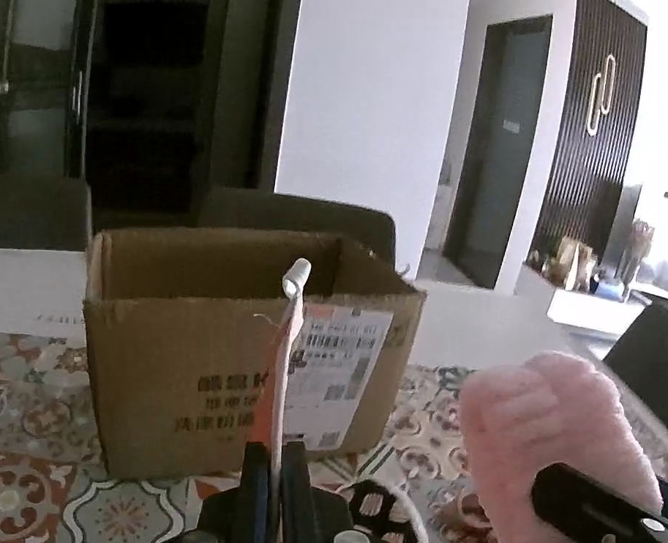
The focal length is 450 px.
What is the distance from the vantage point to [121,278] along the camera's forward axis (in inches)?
14.32

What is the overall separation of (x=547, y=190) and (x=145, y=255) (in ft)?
9.083

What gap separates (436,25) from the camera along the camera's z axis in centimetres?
144.7

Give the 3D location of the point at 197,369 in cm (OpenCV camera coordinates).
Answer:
(-8.6, 6.1, 27.0)

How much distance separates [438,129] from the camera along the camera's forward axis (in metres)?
1.594

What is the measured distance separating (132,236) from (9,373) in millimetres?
205

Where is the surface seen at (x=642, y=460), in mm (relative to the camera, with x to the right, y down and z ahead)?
(103, 55, 111)

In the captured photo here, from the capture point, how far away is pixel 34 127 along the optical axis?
4.603 feet

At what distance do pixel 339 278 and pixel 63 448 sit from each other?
30.2cm

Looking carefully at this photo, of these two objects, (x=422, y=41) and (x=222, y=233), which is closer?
(x=222, y=233)

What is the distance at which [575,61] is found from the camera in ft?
7.626

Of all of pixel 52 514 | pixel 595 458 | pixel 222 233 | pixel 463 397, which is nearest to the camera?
pixel 595 458

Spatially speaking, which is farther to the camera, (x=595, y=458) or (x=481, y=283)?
(x=481, y=283)

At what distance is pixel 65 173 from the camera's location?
147.4 centimetres

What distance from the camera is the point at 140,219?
5.515 ft

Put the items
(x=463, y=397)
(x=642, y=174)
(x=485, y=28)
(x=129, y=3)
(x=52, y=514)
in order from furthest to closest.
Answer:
(x=485, y=28)
(x=642, y=174)
(x=129, y=3)
(x=52, y=514)
(x=463, y=397)

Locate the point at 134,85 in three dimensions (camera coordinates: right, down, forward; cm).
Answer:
(-72.0, -73.5, 148.7)

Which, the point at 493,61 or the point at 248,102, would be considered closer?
the point at 248,102

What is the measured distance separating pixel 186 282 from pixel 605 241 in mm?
3227

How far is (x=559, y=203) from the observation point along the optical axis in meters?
2.663

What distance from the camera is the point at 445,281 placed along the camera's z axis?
3.366 meters

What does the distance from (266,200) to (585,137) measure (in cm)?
257.1

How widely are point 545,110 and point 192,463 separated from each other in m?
3.045
